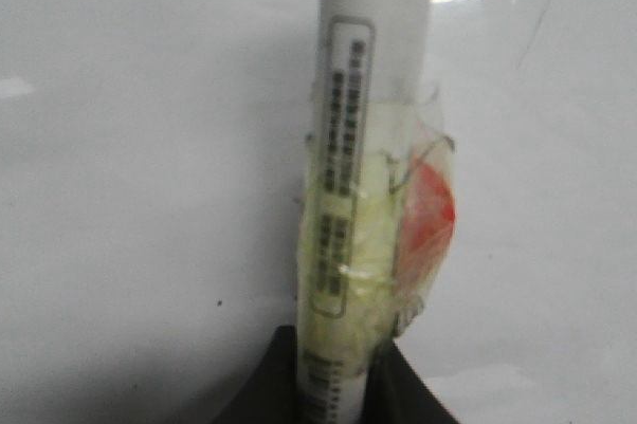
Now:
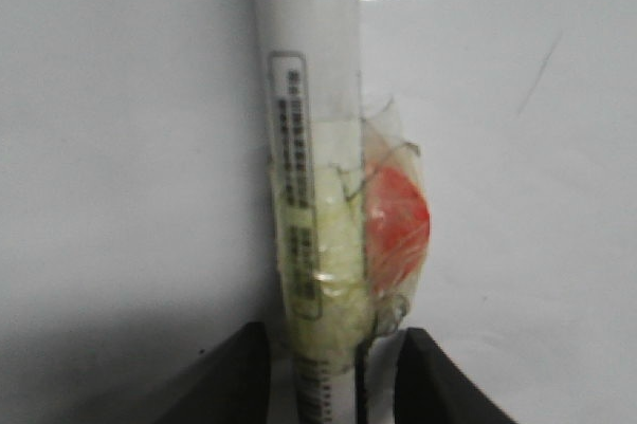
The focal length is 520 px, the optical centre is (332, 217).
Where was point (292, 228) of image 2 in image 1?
moved
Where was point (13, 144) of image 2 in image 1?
[66, 134]
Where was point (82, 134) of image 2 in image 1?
[123, 126]
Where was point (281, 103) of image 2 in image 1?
moved
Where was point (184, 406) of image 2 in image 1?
on the gripper
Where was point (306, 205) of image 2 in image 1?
moved
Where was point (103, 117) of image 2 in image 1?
[140, 112]
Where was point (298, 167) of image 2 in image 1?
moved
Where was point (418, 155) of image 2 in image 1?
moved
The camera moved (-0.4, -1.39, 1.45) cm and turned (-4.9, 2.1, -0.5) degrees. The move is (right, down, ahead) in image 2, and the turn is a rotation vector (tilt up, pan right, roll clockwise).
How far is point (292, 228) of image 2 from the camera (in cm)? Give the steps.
Same point in image 1: it moved, so can't triangulate
Depth by eye ≈ 8.2 cm
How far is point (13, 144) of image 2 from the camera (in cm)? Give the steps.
Same point in image 1: (66, 134)
Lens distortion: small
Without the rotation = (66, 134) rotated by (4.9, -2.1, 0.5) degrees = (37, 83)
Parallax in y = 83 - 144 = -61 px
Pixels from centre = 83 - 217 = -134 px
Depth = (focal length * move down - pixels from centre * move ahead) / parallax = (520 * (-1.39) - (-134) * 1.45) / (-61) = (-722.8 - (-194.3)) / (-61) = -528.5 / (-61) = 8.7 cm
